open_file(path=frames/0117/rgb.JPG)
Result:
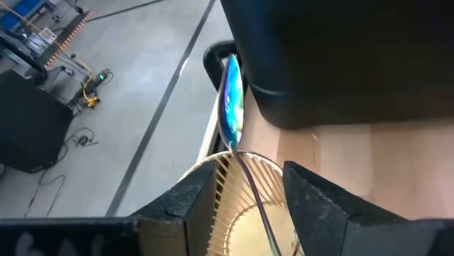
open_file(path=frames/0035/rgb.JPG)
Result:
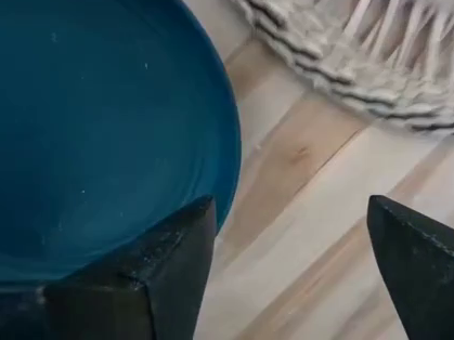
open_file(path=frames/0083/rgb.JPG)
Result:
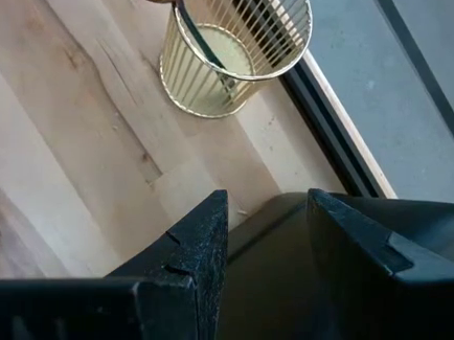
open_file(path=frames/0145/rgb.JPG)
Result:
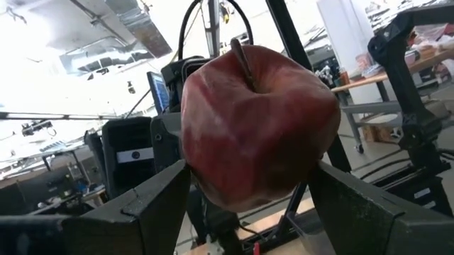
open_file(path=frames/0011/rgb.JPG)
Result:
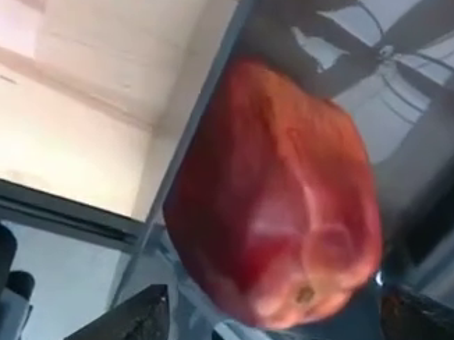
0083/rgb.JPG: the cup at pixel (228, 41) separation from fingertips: 20.8 cm.
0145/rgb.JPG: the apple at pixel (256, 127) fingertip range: 3.5 cm.
